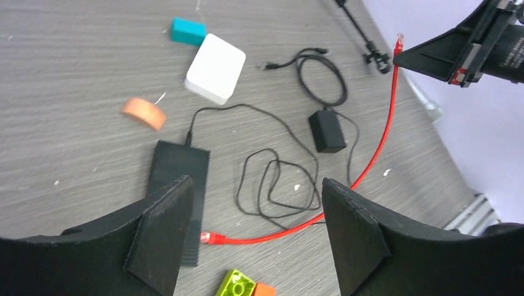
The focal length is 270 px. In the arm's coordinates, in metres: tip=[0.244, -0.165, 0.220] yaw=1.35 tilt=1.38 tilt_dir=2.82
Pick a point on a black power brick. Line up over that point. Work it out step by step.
Black power brick: at (328, 137)
Where the gripper would land: (178, 237)
Offset right in the picture: about 0.217 m
Offset up in the picture: about 0.177 m
Picture right, in the arm's axes = (cos(yaw), sin(yaw)) = (cos(1.35), sin(1.35)) = (0.219, 0.976)
Picture up, in the arm's axes = (-sin(yaw), cos(yaw)) = (-0.976, 0.219)
Move = offset right * picture right + offset up * picture up = 0.217 * (0.219, 0.976) + 0.177 * (-0.976, 0.219) = (-0.125, 0.251) m
Target = tip + move = (0.244, -0.165) + (-0.125, 0.251) = (0.119, 0.086) m
Distance to move = sqrt((-0.125)^2 + 0.251^2) = 0.280 m
Lined up before moving (within 0.02 m)? 0.280 >= 0.02, so no
